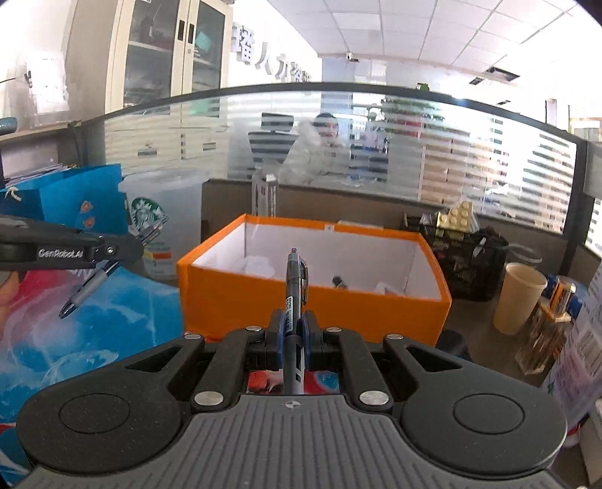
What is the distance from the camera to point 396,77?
3981 millimetres

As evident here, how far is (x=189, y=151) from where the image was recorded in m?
0.647

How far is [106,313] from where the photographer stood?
349 mm

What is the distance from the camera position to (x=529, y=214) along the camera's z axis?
1.372ft

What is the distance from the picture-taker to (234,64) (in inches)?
78.87

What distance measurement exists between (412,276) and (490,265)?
150mm

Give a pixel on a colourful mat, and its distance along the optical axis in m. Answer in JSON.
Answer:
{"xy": [93, 330], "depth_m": 0.310}

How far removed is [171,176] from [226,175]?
16.5 centimetres

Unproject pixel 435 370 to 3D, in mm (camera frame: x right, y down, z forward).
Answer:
(43, 35, 69)

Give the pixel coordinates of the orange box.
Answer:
[312,308]

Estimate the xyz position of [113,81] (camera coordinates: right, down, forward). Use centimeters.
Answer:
(-62.9, -60.2, 71.7)

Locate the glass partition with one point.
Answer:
(376,151)

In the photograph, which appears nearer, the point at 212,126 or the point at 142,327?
the point at 142,327

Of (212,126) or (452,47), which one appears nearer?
(212,126)

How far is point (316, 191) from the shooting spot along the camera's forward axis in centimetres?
56.6

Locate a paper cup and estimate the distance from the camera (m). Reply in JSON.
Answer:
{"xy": [521, 296], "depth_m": 0.294}

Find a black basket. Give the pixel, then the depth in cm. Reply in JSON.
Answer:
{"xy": [470, 259], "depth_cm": 40.2}

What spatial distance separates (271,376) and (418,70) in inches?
209.08

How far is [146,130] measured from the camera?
67.4 cm

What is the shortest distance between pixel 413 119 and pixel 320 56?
465.5 cm

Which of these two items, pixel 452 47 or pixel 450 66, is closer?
pixel 452 47

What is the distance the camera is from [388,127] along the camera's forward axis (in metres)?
0.477
